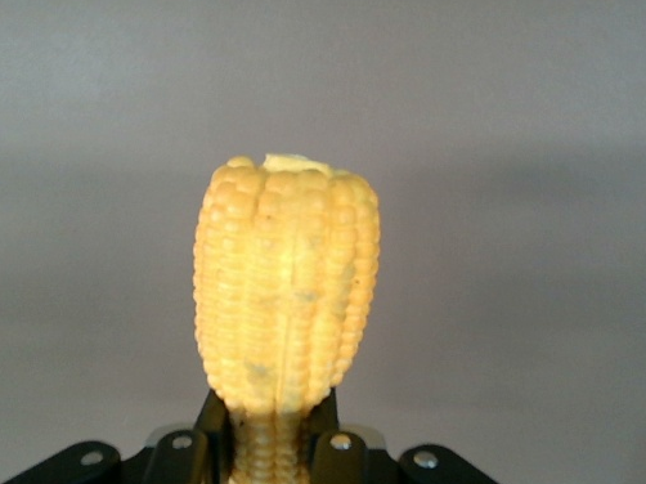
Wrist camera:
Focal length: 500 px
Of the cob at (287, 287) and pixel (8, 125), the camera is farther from pixel (8, 125).
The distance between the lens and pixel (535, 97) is 30 cm.
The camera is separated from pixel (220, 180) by 13 cm.
